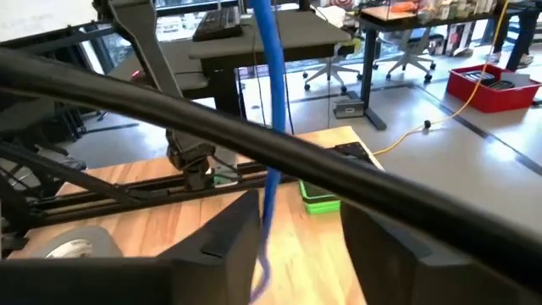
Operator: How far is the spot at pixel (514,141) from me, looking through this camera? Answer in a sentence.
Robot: The spot at pixel (514,141) lies at roughly 189.2 centimetres from the camera.
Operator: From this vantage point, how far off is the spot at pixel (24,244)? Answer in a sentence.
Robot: From the viewpoint of this photo, the spot at pixel (24,244) is 52.3 centimetres away.
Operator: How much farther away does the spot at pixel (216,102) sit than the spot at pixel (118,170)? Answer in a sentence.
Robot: The camera's distance to the spot at pixel (216,102) is greater than its distance to the spot at pixel (118,170) by 13.5 centimetres.
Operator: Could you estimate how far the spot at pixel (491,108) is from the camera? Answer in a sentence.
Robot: The spot at pixel (491,108) lies at roughly 219.9 centimetres from the camera.
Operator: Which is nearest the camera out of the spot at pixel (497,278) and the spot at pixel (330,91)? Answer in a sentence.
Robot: Between the spot at pixel (497,278) and the spot at pixel (330,91), the lens is nearest to the spot at pixel (497,278).
